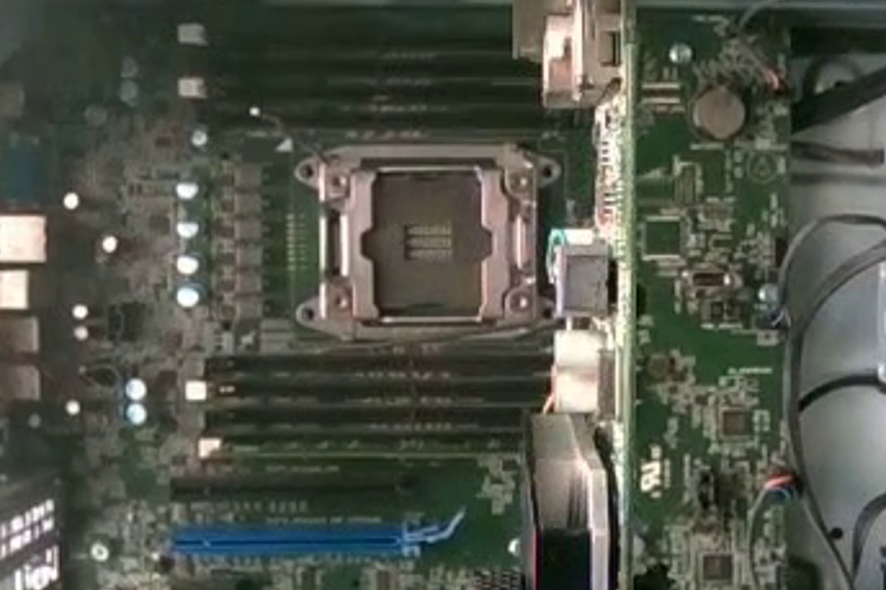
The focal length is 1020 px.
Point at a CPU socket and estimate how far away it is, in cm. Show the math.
Pixel: (426, 225)
Edge pixels: (427, 145), (427, 328)
Apparent size = 328 − 145 = 183 px
True size ≈ 7.1 cm
Distance = focal length × true size ÷ apparent size = 1020 × 7.1 ÷ 183 = 39.6 cm
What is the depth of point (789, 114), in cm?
40.2
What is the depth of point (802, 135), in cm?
41.6
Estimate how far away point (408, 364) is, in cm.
39.5
